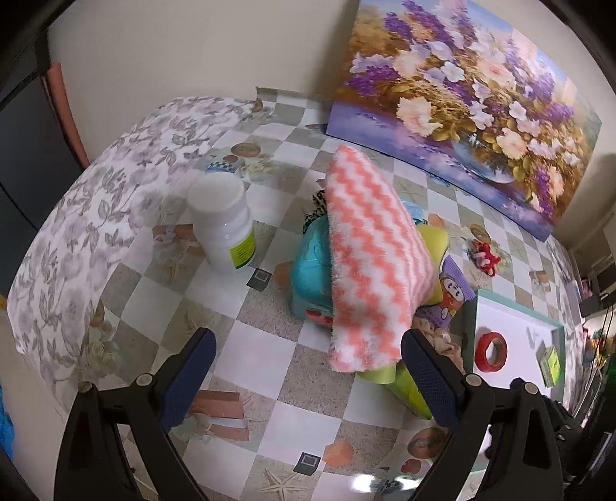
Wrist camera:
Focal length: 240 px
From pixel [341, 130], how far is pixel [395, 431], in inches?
18.4 inches
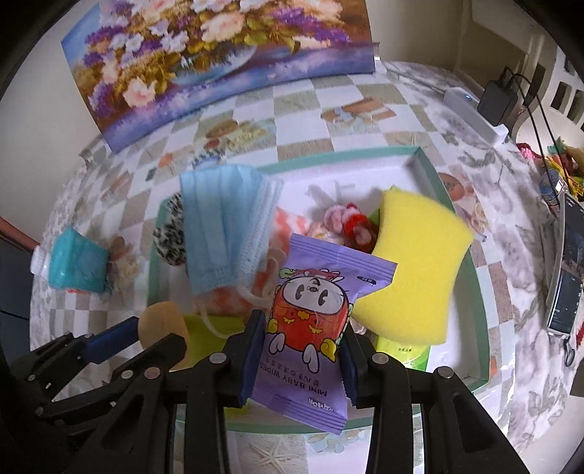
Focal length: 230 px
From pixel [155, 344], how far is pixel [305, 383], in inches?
3.4 inches
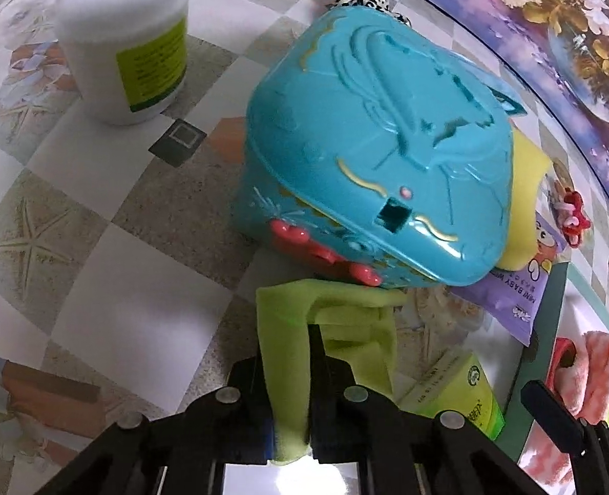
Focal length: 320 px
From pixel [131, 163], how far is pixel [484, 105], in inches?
5.9 inches
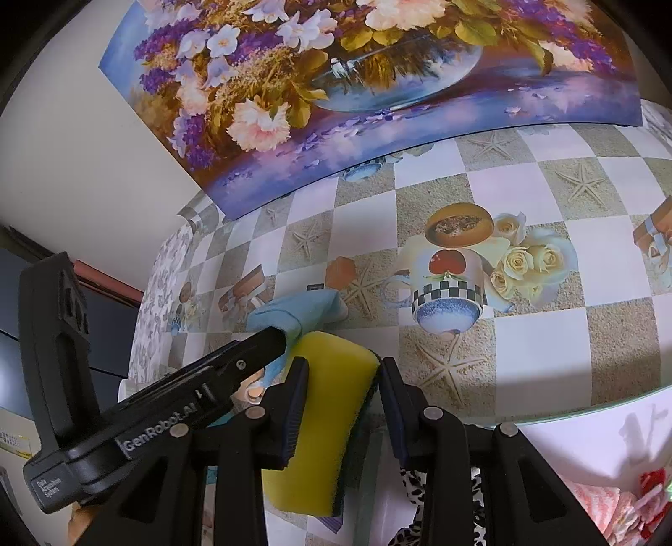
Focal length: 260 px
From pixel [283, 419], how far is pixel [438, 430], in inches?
2.0 inches
